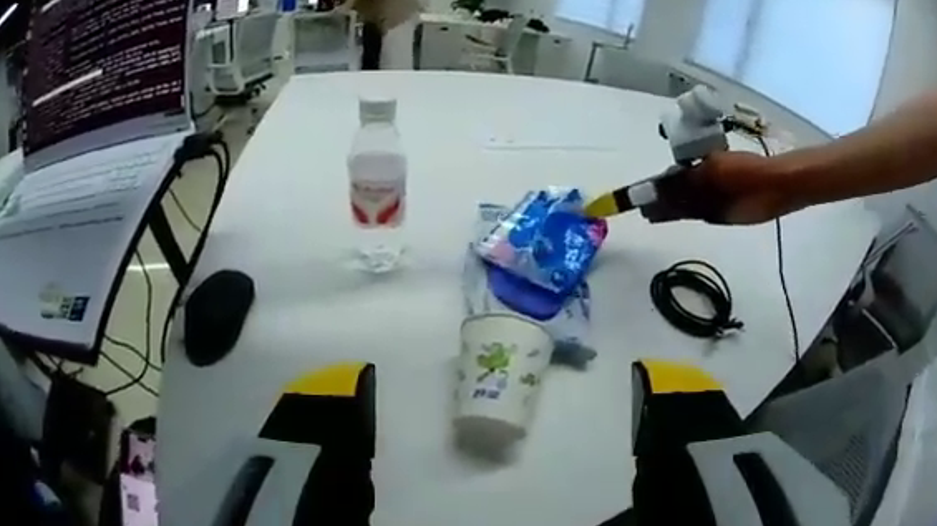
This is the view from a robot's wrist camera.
<question>how far away is the paper cup from the camera in this shot
[centimeters] Reply in plain English.</question>
<answer>The range from the camera to the paper cup is 22.5 cm.</answer>
<question>I'm about to grab the blue packet seen at <548, 244>. How wide is it in centimeters? Reply in plain English.</question>
<answer>Side to side, the width of the blue packet seen at <548, 244> is about 10.2 cm.</answer>
<question>What distance is the blue packet seen at <548, 244> from the camera at in centimeters? Reply in plain English.</question>
<answer>From the viewpoint of this photo, the blue packet seen at <548, 244> is 35.9 cm away.</answer>
